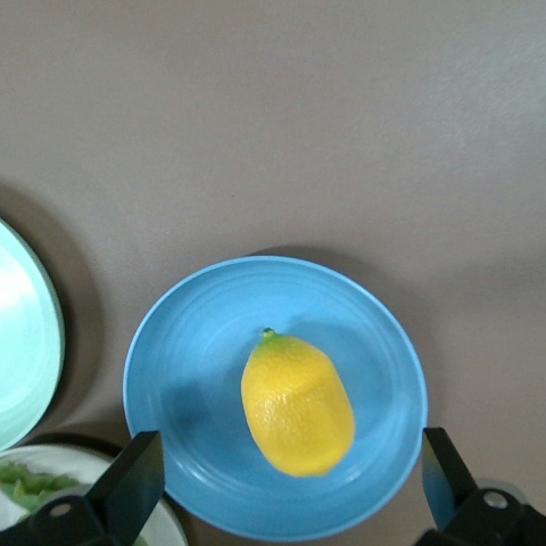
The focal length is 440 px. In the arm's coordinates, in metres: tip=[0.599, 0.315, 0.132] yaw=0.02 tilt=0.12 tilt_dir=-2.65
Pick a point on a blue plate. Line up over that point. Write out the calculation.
Blue plate: pixel (195, 341)
Spot straight below the gripper: (318, 355)
Gap right in the picture ~ -0.083 m
Gap up in the picture ~ -0.003 m
Picture right, in the arm's axes = (cos(yaw), sin(yaw)) = (cos(0.02), sin(0.02)) = (1.000, 0.020)
Picture up, in the arm's axes = (-sin(yaw), cos(yaw)) = (-0.020, 1.000)
Move = gap right * picture right + gap up * picture up = -0.083 * (1.000, 0.020) + (-0.003) * (-0.020, 1.000) = (-0.083, -0.005) m
Target = tip + move = (0.599, 0.315) + (-0.083, -0.005) = (0.516, 0.310) m
Length of the move = sqrt((-0.083)**2 + (-0.005)**2) = 0.083 m
Lined up to begin with (within 0.02 m)? 0.083 >= 0.02, so no
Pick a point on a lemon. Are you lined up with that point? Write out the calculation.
Lemon: pixel (298, 410)
Spot straight below the gripper: (318, 355)
Gap right in the picture ~ -0.008 m
Gap up in the picture ~ -0.023 m
Picture right, in the arm's axes = (cos(yaw), sin(yaw)) = (cos(0.02), sin(0.02)) = (1.000, 0.020)
Picture up, in the arm's axes = (-sin(yaw), cos(yaw)) = (-0.020, 1.000)
Move = gap right * picture right + gap up * picture up = -0.008 * (1.000, 0.020) + (-0.023) * (-0.020, 1.000) = (-0.008, -0.023) m
Target = tip + move = (0.599, 0.315) + (-0.008, -0.023) = (0.591, 0.292) m
Length of the move = sqrt((-0.008)**2 + (-0.023)**2) = 0.024 m
Lined up (within 0.02 m)? 0.024 >= 0.02, so no
